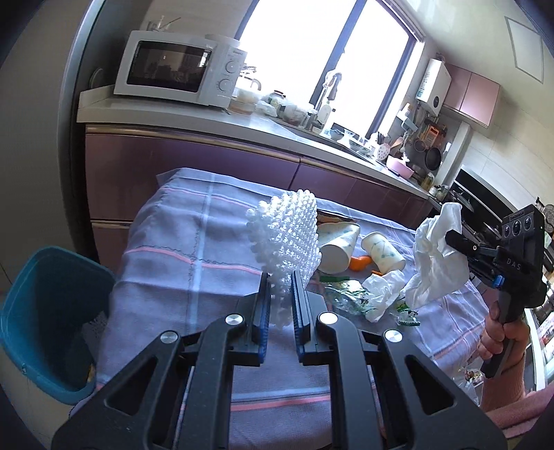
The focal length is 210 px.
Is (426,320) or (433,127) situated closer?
(426,320)

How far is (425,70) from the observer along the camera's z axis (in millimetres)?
1261

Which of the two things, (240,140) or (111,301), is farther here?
(240,140)

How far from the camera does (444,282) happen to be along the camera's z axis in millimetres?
204

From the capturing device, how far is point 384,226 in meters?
0.569

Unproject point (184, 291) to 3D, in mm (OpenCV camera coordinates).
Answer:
(-96, 69, 192)

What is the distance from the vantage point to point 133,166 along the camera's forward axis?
19.65 inches

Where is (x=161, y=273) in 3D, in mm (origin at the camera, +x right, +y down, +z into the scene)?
(-124, 53, 196)

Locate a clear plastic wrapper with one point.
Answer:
[346, 298]

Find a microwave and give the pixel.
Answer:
(180, 68)

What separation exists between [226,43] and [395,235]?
0.837 meters

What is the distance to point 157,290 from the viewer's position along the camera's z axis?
0.178 meters

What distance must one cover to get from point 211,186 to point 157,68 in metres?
0.559

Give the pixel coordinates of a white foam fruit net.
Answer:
(286, 239)

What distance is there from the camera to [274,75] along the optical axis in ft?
3.590

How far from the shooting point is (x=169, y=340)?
0.063 meters

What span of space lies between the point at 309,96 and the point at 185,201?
1.332 m

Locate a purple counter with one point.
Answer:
(194, 163)

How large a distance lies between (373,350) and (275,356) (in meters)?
0.145

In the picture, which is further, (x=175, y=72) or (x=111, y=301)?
(x=175, y=72)

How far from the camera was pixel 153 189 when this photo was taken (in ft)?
1.887

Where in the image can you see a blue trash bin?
(42,312)
